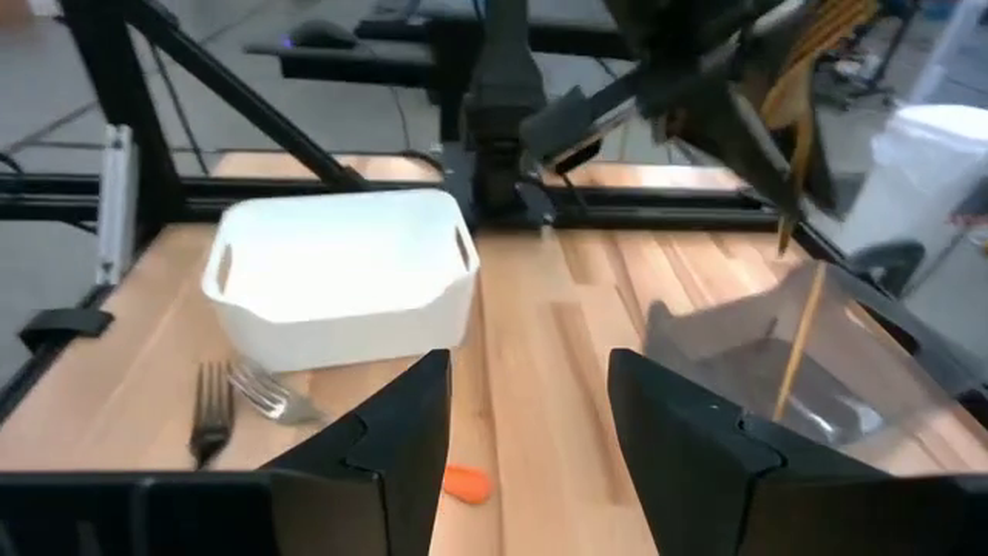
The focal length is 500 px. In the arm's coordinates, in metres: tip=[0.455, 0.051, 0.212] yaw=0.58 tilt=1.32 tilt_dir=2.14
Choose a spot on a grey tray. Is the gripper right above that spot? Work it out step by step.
Grey tray: at (835, 385)
Going straight down, the gripper lands: below the image
Error right in the image ≈ 0.291 m
Error up in the image ≈ 0.209 m
Image right, in the arm's axes = (cos(yaw), sin(yaw)) = (cos(0.58), sin(0.58)) = (0.836, 0.548)
Image up, in the arm's axes = (-sin(yaw), cos(yaw)) = (-0.548, 0.836)
Move = error right × image right + error up × image up = 0.291 × (0.836, 0.548) + 0.209 × (-0.548, 0.836) = (0.129, 0.334) m
New position = tip + move = (0.455, 0.051) + (0.129, 0.334) = (0.584, 0.385) m
Length of the move = √(0.129² + 0.334²) = 0.358 m
Lined up (within 0.02 m)? 0.358 ≥ 0.02, so no
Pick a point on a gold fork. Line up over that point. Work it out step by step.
Gold fork: at (801, 161)
Going straight down, the gripper lands: below the image
Error right in the image ≈ 0.120 m
Error up in the image ≈ 0.121 m
Image right, in the arm's axes = (cos(yaw), sin(yaw)) = (cos(0.58), sin(0.58)) = (0.836, 0.548)
Image up, in the arm's axes = (-sin(yaw), cos(yaw)) = (-0.548, 0.836)
Move = error right × image right + error up × image up = 0.120 × (0.836, 0.548) + 0.121 × (-0.548, 0.836) = (0.034, 0.167) m
New position = tip + move = (0.455, 0.051) + (0.034, 0.167) = (0.489, 0.218) m
Length of the move = √(0.034² + 0.167²) = 0.170 m
Lined up before the move (within 0.02 m)? 0.170 ≥ 0.02, so no
